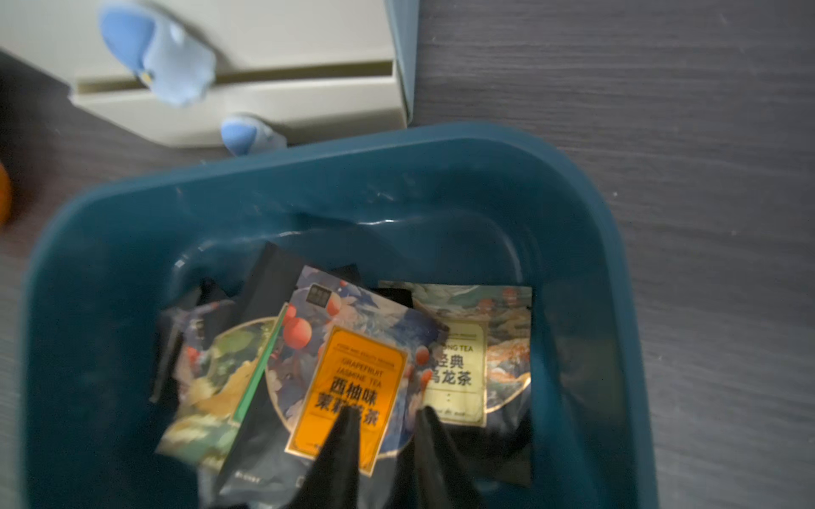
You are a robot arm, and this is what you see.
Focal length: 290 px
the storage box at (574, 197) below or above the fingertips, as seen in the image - Above
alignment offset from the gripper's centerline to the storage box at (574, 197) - Right: 2.3 inches; up: 2.4 inches
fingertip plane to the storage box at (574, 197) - 1.3 inches
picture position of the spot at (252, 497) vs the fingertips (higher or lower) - Lower
